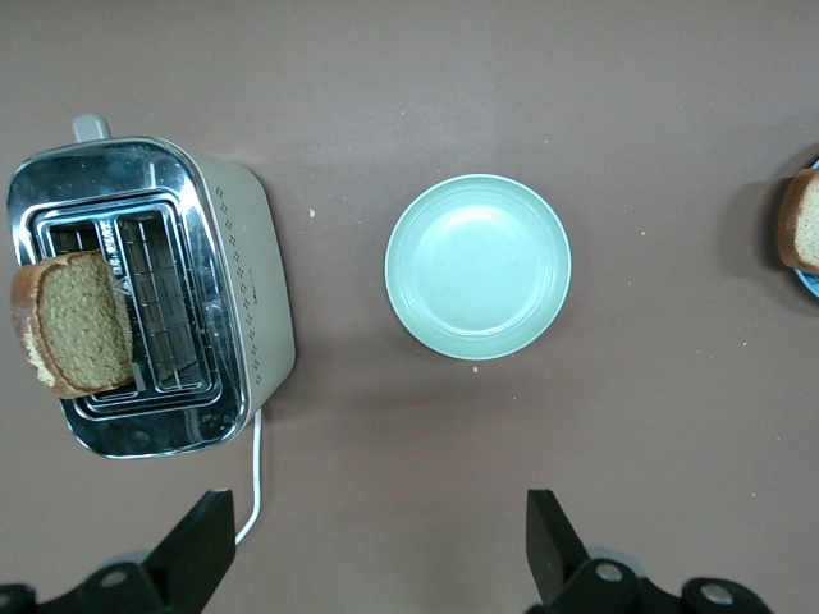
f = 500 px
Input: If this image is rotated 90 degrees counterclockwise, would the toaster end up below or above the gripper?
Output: below
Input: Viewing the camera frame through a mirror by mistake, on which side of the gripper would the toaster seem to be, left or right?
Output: right
